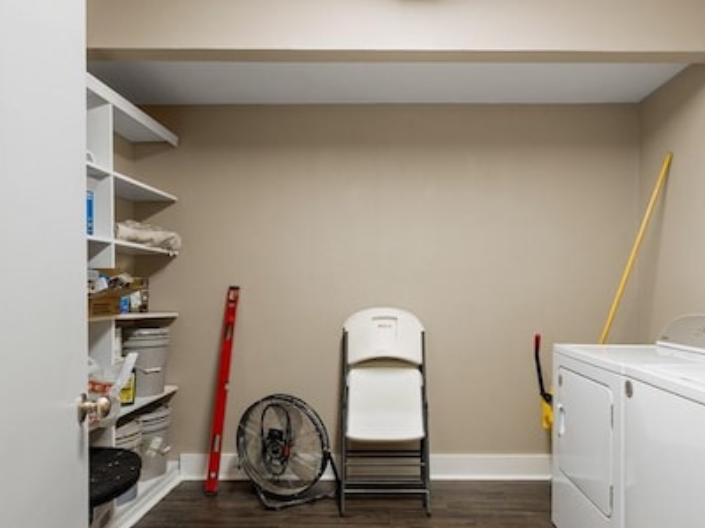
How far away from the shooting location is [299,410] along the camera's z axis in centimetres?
270

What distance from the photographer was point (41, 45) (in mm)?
900

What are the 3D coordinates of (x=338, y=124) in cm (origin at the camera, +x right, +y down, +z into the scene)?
(-8, -82, 300)

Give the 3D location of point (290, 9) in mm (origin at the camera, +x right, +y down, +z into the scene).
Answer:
(-247, -1035, 2102)

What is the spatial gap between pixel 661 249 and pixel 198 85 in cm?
264

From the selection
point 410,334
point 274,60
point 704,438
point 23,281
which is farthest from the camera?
point 410,334

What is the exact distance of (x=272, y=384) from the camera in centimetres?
293

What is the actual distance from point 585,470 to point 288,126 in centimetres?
239

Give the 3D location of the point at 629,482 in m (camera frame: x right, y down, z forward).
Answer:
(0.90, 0.71, 1.51)

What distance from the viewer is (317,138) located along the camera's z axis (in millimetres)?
3006

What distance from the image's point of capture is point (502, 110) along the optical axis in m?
2.95

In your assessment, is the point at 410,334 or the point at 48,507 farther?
the point at 410,334

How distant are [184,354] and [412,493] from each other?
156cm

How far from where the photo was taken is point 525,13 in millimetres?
2064

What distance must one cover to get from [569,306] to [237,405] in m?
2.07

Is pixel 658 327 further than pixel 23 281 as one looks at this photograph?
Yes

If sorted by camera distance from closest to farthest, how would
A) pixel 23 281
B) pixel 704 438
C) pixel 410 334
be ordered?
1. pixel 23 281
2. pixel 704 438
3. pixel 410 334

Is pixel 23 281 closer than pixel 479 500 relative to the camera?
Yes

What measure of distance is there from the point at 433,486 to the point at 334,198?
178cm

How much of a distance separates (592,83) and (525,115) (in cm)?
40

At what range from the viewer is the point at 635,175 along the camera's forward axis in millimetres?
2887

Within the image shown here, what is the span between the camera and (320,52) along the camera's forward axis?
2.12m

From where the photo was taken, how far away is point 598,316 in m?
2.86
